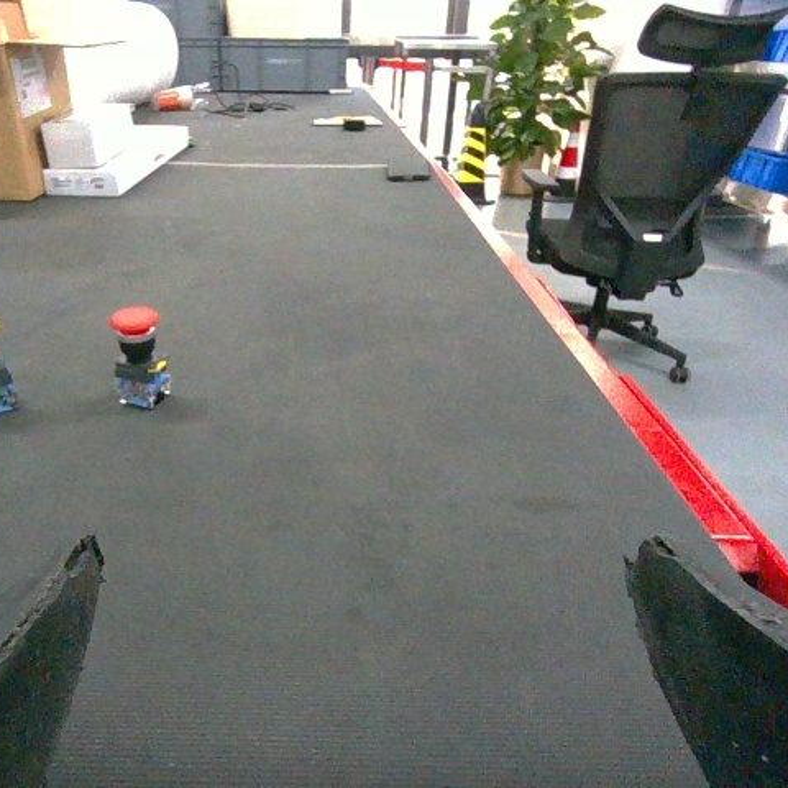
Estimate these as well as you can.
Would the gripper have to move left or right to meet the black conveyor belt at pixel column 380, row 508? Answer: Going by the photo, right.
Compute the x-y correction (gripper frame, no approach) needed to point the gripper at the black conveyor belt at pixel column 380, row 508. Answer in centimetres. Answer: You'd move 4.1 cm right and 21.1 cm down.
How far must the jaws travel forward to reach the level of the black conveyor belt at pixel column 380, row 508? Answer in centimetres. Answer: 27.6 cm from the fingertips.
